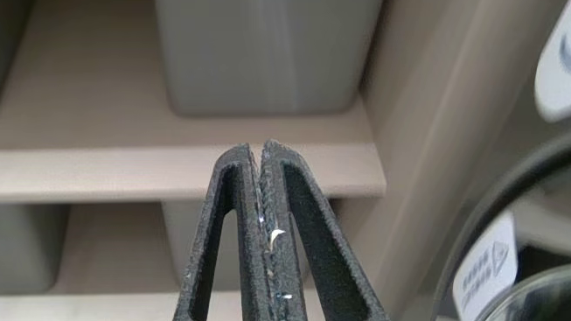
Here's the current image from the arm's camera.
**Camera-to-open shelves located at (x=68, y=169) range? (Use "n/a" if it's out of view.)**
Somewhere near 61.6 cm.

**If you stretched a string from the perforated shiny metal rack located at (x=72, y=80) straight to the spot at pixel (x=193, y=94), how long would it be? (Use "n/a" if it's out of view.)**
n/a

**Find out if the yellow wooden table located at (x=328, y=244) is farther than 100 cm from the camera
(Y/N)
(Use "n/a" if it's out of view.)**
n/a

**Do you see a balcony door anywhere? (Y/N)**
N.

